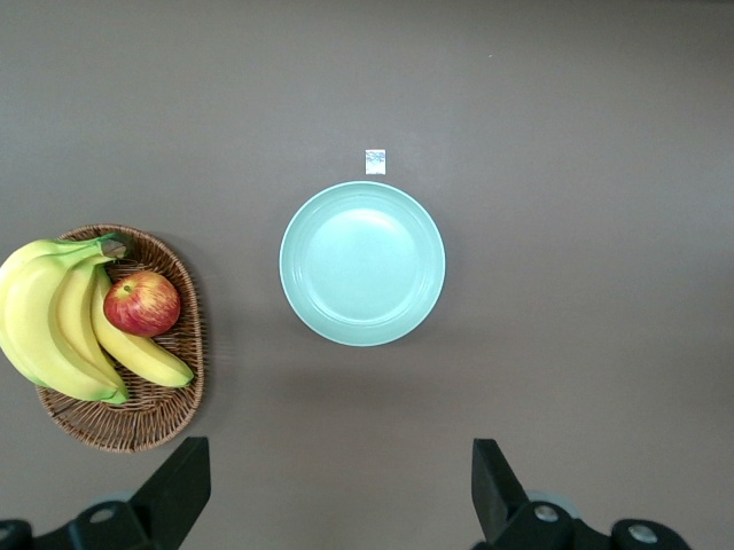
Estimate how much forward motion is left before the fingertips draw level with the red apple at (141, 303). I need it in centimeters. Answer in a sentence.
The approach-axis offset between the TCP and the red apple at (141, 303) is 32.1 centimeters.
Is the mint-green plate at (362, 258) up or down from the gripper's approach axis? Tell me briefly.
The gripper should go up.
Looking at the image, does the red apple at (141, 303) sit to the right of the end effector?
no
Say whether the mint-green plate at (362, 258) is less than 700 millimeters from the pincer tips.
yes
